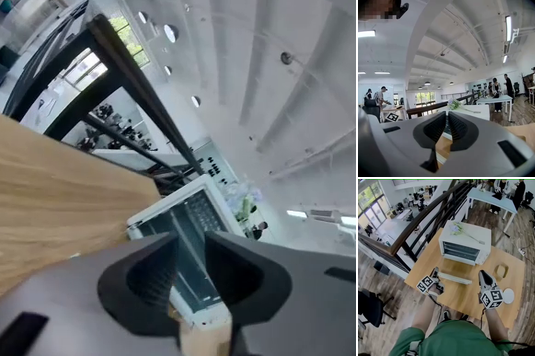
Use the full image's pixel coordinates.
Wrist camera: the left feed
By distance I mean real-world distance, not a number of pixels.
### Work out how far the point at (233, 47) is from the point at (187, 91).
3.64m

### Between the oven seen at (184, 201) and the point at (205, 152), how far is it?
6.75m

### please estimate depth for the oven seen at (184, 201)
0.35m

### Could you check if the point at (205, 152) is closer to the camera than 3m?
nope

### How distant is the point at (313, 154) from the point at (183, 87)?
6.50m

